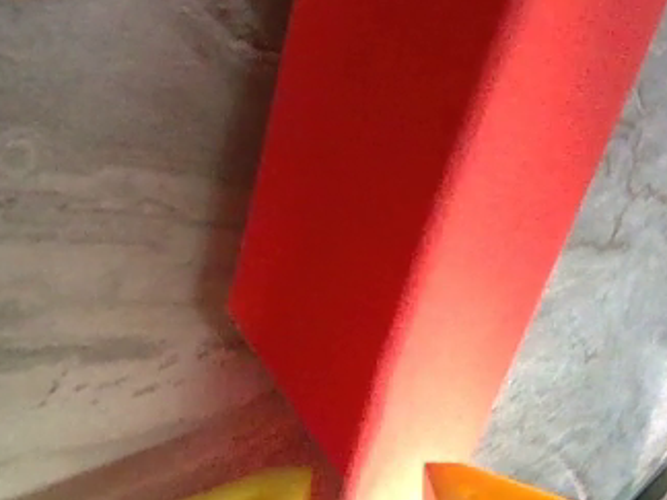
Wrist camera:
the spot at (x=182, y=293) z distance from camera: 92 millimetres
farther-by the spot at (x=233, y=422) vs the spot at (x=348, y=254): 34 millimetres
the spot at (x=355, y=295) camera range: 80 millimetres
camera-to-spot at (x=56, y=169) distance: 72 millimetres
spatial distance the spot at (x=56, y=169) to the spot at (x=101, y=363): 25 millimetres
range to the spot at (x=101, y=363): 88 millimetres
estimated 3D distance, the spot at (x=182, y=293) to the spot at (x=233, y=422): 28 millimetres
